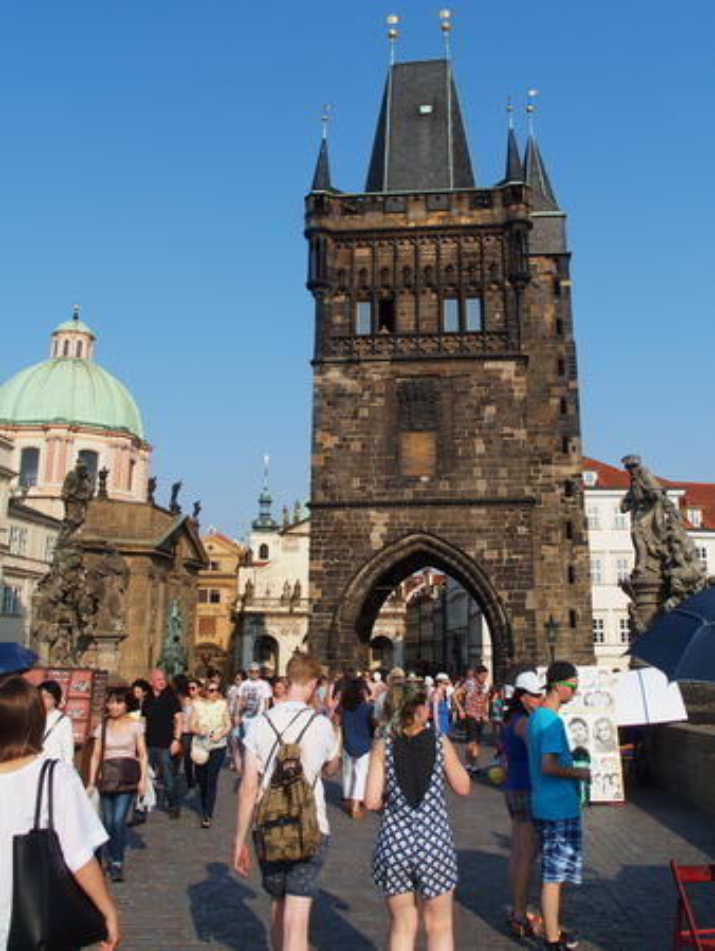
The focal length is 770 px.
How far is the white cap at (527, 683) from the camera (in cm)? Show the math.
Endpoints: (513, 685), (543, 685)
Actual span ≈ 20.9 cm
Span in pixels = 543 - 513 = 30 px
Distance from the camera = focal length * actual span / span in pixels = 770 * 20.9 / 30 = 536.4 cm
